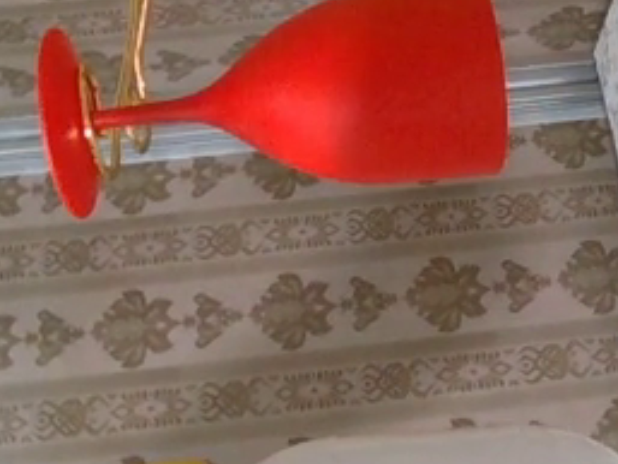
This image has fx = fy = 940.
(1) Is the distance from the camera to the point at (354,176) smaller than the distance from the camera to the point at (155,32)?
Solution: yes
(2) How far away does the point at (90,335) sit from the point where this was shot?
Solution: 84.1 centimetres
(3) Compare the point at (378,25) with the point at (325,227): which one is closer to the camera?
Solution: the point at (378,25)
(4) How far away from the viewer does the point at (491,260) sit?
Solution: 83.3 centimetres
(5) From the camera, how far is the point at (602,203)?
Solution: 84.2 centimetres
(6) Let me check the distance from the point at (378,25) to the point at (155,32).
Solution: 47.0 centimetres
(7) How long would a straight line from the point at (354,176) to the point at (602,203) be?
Solution: 53.4 centimetres
